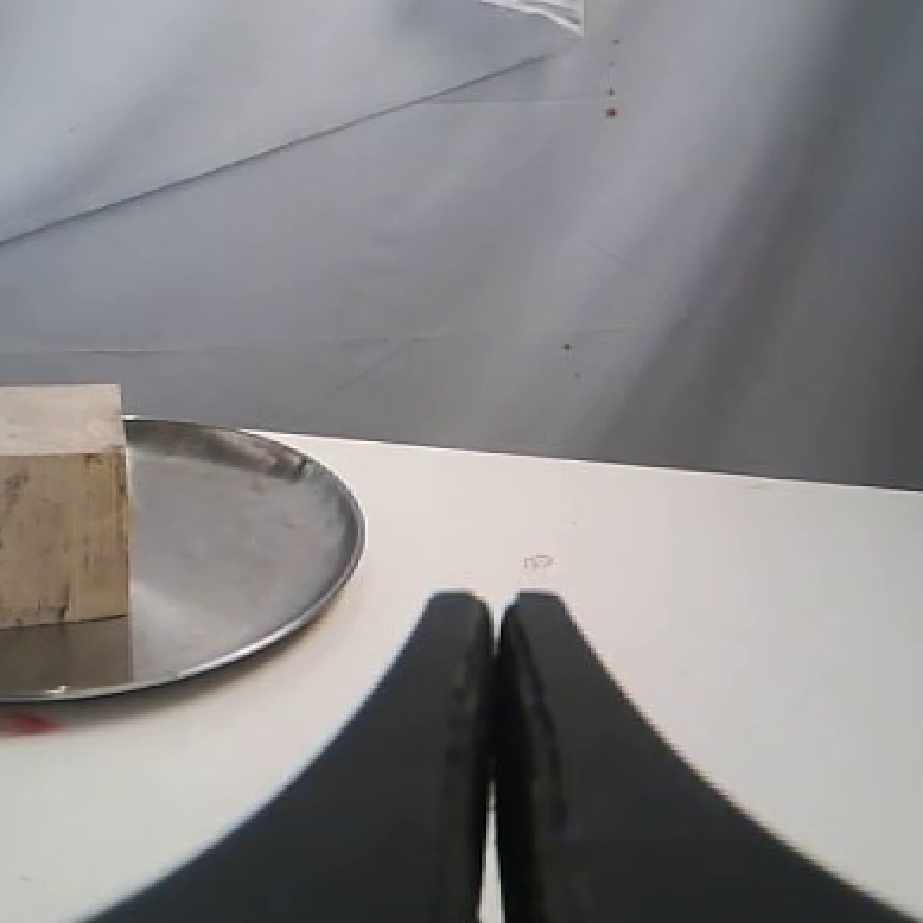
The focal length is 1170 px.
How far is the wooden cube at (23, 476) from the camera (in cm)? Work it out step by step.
Physical span ≈ 10.8 cm
Edges: (18, 387), (33, 626)
Apparent span = sqrt((33 - 18)^2 + (626 - 387)^2) = 239 px
Distance = focal length * physical span / apparent span = 1170 * 10.8 / 239 = 52.9 cm
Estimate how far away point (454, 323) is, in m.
1.252
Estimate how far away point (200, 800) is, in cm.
41.4
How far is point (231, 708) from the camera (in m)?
0.463
